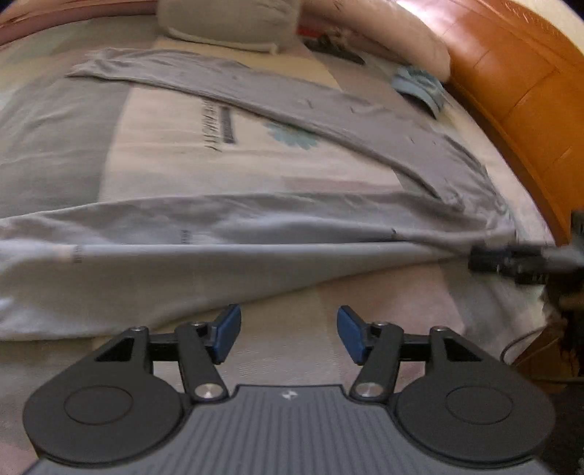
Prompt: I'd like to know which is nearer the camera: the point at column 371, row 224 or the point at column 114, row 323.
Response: point at column 114, row 323

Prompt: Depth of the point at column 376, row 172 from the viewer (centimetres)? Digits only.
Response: 32.6

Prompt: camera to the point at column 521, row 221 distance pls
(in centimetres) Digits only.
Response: 46.8

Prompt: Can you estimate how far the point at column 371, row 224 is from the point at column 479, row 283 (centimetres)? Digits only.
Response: 18.6

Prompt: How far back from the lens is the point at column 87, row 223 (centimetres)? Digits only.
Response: 16.9

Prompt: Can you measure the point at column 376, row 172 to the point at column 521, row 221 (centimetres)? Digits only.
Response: 46.5

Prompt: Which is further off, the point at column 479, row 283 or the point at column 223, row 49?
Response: point at column 223, row 49

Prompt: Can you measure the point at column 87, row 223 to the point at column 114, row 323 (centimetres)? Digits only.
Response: 8.3

